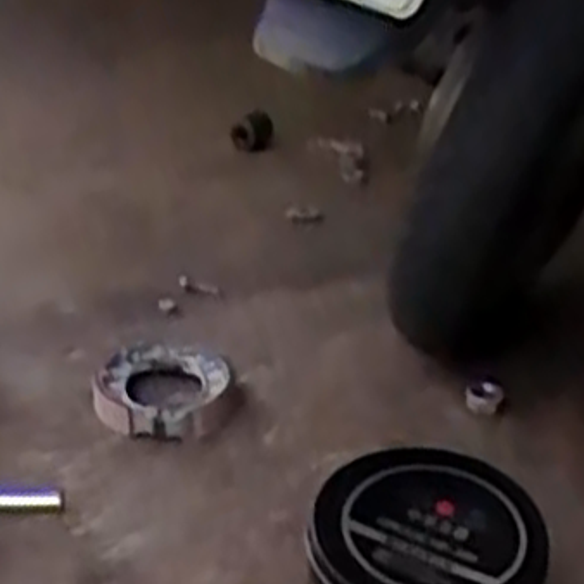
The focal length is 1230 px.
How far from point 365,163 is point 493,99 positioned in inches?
28.72

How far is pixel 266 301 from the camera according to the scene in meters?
1.15

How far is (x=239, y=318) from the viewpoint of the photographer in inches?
43.97

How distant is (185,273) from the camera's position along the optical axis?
1.18 meters

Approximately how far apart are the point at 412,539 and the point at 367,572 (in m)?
0.04

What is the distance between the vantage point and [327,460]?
35.91 inches

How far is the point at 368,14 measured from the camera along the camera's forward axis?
82.2 cm

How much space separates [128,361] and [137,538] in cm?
20.8

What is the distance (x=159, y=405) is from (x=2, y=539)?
0.19m

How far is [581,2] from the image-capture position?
779 mm

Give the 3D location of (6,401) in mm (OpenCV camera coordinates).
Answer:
(-226, 86, 964)

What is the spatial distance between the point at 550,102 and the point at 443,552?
31.2 centimetres

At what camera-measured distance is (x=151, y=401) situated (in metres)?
0.95

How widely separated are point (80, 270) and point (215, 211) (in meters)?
0.16

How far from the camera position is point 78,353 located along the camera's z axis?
1064 mm

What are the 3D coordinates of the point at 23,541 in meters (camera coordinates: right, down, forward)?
(-0.177, 0.164, 0.796)

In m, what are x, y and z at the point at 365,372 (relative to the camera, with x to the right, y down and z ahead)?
(0.061, 0.068, 1.030)

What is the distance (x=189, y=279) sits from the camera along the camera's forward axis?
1.18 meters
